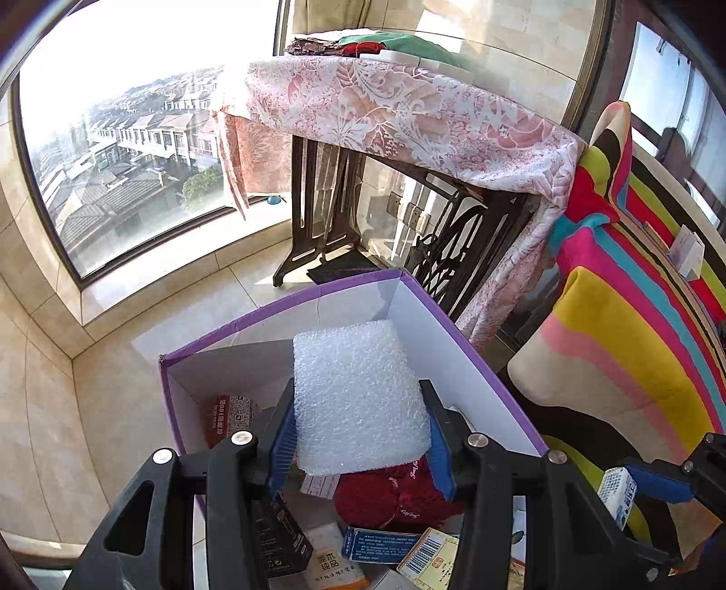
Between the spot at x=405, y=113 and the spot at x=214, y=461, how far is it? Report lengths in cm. Around 33.9 cm.
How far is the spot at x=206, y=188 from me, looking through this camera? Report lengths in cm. 92.2 cm from the camera.
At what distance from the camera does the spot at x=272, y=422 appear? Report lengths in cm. Roughly 8.2 cm from the viewpoint.
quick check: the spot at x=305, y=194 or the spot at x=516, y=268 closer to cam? The spot at x=516, y=268 is in front.
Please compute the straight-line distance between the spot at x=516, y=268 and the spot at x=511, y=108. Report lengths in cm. That's roughly 15.8 cm.
